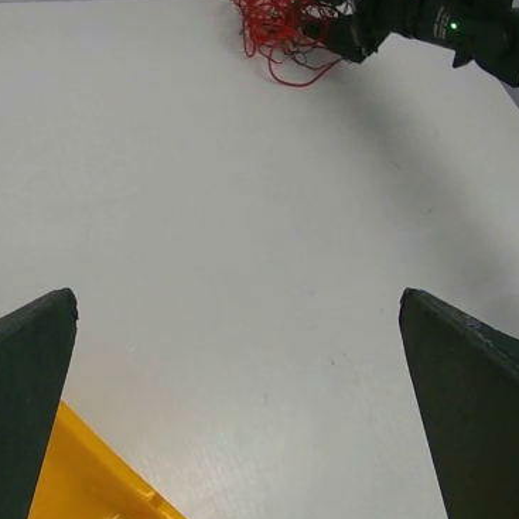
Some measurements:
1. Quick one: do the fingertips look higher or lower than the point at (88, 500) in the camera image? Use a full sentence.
In the camera image, the fingertips appear higher than the point at (88, 500).
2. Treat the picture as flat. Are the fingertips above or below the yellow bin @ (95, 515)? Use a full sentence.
In the picture, the fingertips are above the yellow bin @ (95, 515).
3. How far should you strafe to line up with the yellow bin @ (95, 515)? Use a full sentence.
Taken left-right from the claw, the yellow bin @ (95, 515) is located 97 mm left.
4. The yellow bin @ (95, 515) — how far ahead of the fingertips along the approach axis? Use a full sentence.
The forward distance from the fingertips along the gripper's pointing direction to the yellow bin @ (95, 515) is 16 mm.
